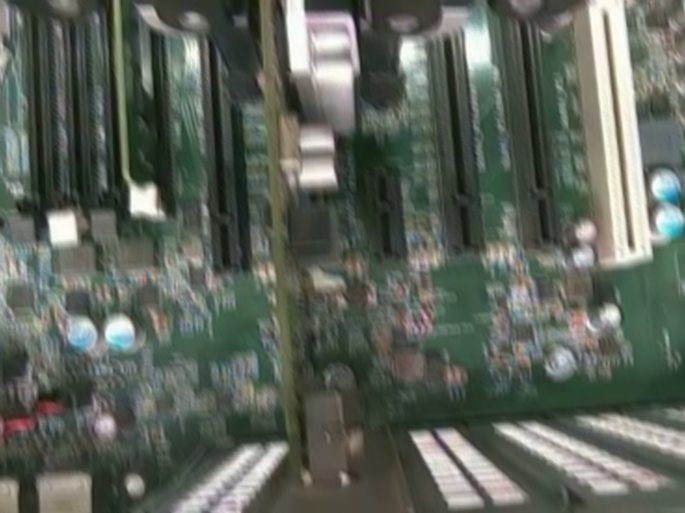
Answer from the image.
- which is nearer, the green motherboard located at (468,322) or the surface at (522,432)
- The surface at (522,432)
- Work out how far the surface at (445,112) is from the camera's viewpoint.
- Roughly 19.9 cm
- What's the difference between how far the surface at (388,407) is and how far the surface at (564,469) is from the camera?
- Roughly 7.7 cm
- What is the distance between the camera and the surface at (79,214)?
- Roughly 18.3 cm
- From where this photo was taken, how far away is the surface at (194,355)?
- Roughly 19.4 cm
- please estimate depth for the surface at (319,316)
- Roughly 19.4 cm
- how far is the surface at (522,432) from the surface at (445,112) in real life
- Roughly 8.7 cm
